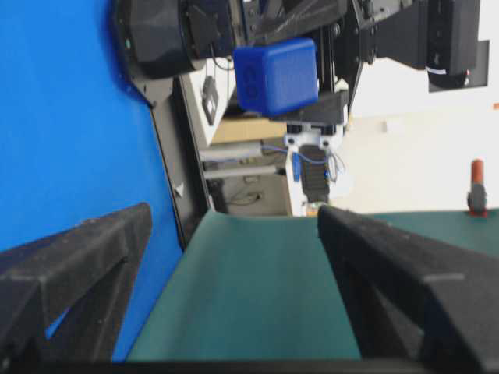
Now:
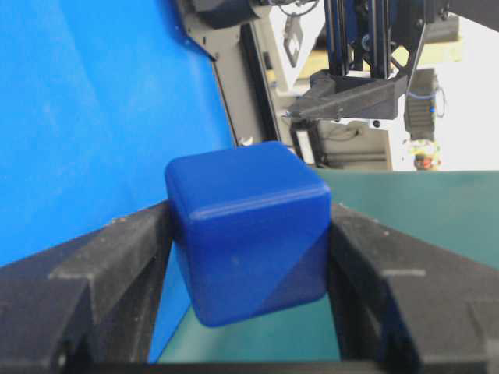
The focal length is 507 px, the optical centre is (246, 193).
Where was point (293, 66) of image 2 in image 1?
[210, 125]
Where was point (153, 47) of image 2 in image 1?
[100, 90]
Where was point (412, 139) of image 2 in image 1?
[309, 201]
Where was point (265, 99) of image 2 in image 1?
[192, 149]
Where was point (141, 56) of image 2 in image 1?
[90, 98]
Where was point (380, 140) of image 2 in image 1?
[281, 203]
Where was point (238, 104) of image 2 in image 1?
[170, 152]
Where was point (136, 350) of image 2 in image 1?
on the gripper
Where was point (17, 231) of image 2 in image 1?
out of view
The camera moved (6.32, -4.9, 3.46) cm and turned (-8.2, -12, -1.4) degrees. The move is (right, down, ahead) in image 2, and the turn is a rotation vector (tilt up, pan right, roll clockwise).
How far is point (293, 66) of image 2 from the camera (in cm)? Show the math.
Same point in image 1: (210, 125)
Lens distortion: small
With the camera's turn undone = (210, 125) rotated by (8.2, 12, 1.4) degrees = (320, 49)
Shift in x = 320 - 293 = 27 px
Pixels from centre = 320 - 246 = 74 px
Depth = (focal length × move right - pixels from centre × move ahead) / shift = (507 × 6.32 - 74 × 3.46) / 27 = (3204.24 - 256.04) / 27 = 2948.2 / 27 = 109.2 cm
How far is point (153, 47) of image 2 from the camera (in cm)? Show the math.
Same point in image 1: (100, 90)
Lens distortion: small
With the camera's turn undone = (100, 90) rotated by (8.2, 12, 1.4) degrees = (210, 15)
Shift in x = 210 - 153 = 57 px
Pixels from centre = 210 - 246 = -36 px
Depth = (focal length × move right - pixels from centre × move ahead) / shift = (507 × 6.32 - (-36) × 3.46) / 57 = (3204.24 - (-124.56)) / 57 = 3328.8 / 57 = 58.4 cm
